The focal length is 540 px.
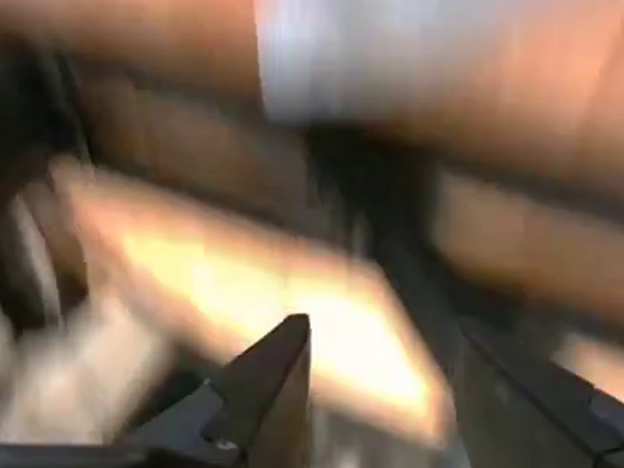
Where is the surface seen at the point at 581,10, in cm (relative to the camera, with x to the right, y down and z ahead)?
(7.0, -5.8, 13.9)

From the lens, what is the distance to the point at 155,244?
0.935 ft

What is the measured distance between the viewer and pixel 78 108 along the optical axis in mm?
211

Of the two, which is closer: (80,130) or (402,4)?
(402,4)

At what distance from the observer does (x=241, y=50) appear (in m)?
0.19

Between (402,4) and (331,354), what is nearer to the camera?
(402,4)

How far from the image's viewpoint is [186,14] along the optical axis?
0.610ft

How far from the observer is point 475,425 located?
8.7 centimetres

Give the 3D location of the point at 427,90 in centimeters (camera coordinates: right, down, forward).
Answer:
(3.6, -4.5, 17.0)

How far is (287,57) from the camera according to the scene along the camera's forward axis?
0.594 feet

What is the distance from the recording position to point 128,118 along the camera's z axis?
22.8 centimetres

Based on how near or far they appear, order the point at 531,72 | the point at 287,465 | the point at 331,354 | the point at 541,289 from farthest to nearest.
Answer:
1. the point at 331,354
2. the point at 541,289
3. the point at 531,72
4. the point at 287,465

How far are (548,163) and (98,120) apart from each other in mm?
178

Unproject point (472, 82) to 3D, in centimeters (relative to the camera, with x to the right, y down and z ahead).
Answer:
(4.8, -4.6, 16.3)

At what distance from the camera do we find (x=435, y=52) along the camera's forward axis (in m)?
0.16

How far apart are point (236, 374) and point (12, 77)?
16.2cm

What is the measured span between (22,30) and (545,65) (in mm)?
172

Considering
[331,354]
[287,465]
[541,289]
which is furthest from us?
[331,354]

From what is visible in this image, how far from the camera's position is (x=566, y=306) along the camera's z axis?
20.0 centimetres

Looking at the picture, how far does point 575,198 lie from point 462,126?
4.3 centimetres

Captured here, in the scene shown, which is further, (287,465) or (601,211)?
(601,211)

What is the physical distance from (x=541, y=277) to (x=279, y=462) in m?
0.15
